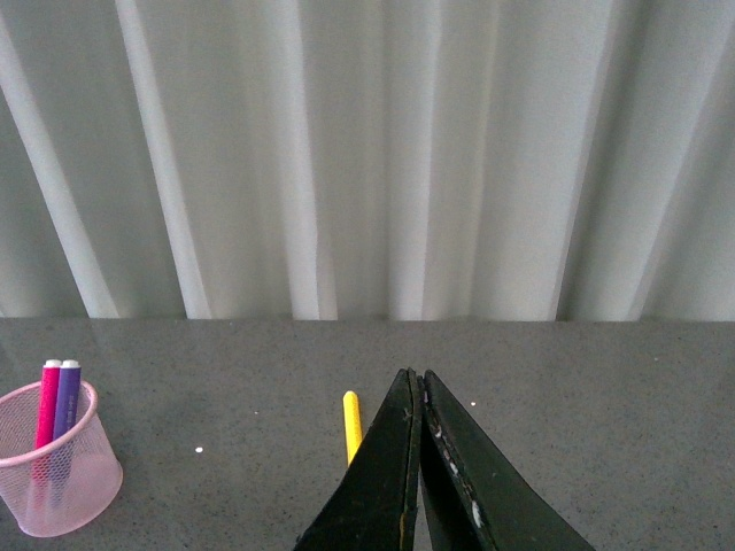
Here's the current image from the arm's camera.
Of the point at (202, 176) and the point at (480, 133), the point at (480, 133) is higher.
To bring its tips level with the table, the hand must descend 0.291m.
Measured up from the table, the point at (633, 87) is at 0.307m.
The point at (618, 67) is 0.328m above the table.
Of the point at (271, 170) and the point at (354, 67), the point at (271, 170) is lower.
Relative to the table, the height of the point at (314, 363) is 0.000m.
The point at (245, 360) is 0.000m above the table.
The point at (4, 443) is 0.067m above the table.
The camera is 0.358m above the table.
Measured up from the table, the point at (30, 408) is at 0.081m.
